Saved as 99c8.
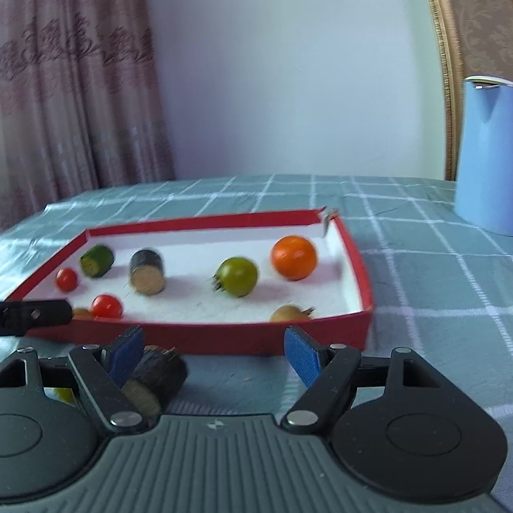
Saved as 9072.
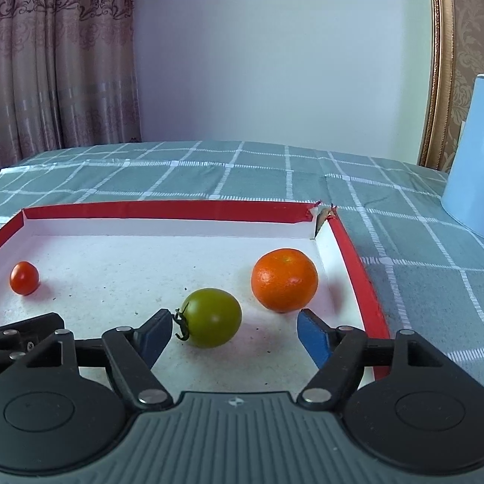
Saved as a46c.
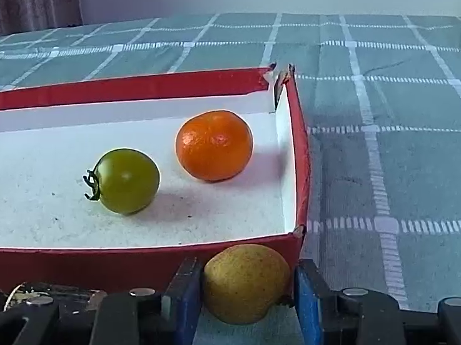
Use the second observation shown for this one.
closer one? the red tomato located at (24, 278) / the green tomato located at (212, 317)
The green tomato.
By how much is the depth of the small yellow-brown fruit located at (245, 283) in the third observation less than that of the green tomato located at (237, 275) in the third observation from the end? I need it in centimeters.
11.9 centimetres.
